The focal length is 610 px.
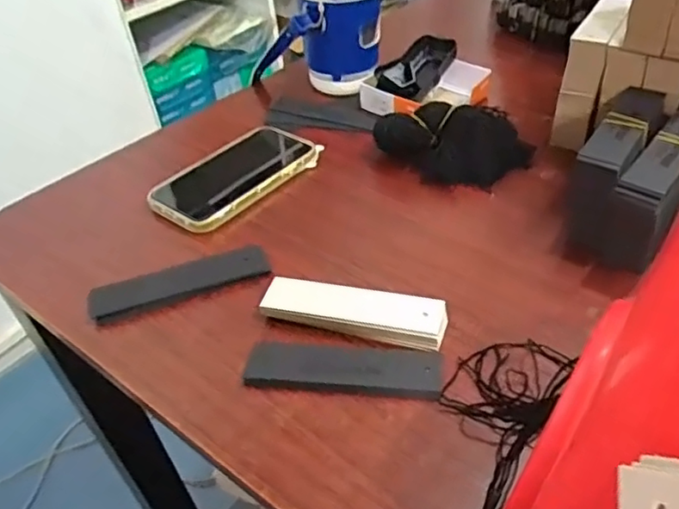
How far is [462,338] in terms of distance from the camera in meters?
0.41

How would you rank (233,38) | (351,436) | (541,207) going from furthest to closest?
(233,38), (541,207), (351,436)

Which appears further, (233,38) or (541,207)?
(233,38)

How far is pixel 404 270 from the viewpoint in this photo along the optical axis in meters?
0.50

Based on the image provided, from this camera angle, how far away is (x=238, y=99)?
72.1 centimetres

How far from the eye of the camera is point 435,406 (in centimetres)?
37.2

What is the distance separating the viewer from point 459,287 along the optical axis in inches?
18.68

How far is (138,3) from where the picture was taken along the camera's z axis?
146.4cm

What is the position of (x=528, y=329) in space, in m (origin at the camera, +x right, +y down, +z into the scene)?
(0.134, 0.053, 0.424)

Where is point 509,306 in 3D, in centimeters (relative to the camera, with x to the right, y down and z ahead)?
(12.8, 3.9, 45.2)

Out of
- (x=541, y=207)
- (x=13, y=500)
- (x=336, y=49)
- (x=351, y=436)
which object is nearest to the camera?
(x=351, y=436)

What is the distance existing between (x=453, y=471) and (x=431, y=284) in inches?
6.90

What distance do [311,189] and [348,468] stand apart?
0.974 feet

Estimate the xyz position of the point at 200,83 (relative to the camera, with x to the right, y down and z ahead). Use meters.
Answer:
(-0.374, -0.458, 1.687)

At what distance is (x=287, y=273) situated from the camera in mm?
482

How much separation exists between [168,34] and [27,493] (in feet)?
3.68

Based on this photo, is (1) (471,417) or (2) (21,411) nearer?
(1) (471,417)

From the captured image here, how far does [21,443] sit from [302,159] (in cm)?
103.4

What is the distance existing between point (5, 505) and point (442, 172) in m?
1.08

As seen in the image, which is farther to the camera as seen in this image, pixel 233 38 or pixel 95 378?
pixel 233 38

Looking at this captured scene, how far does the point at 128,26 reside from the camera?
144.6 cm

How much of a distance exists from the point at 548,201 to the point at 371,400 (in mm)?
257

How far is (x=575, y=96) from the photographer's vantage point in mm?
562
